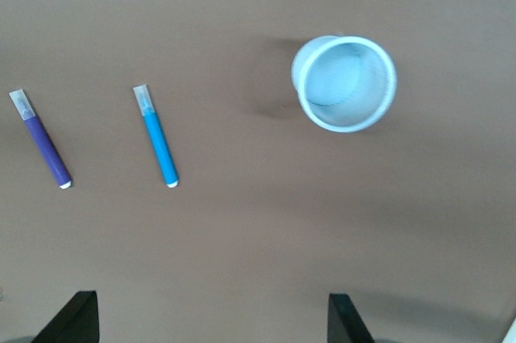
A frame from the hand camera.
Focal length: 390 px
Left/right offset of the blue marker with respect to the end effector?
9.2 cm to the left
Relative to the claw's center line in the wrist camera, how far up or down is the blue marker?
5.3 cm up
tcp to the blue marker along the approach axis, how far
32.3 cm
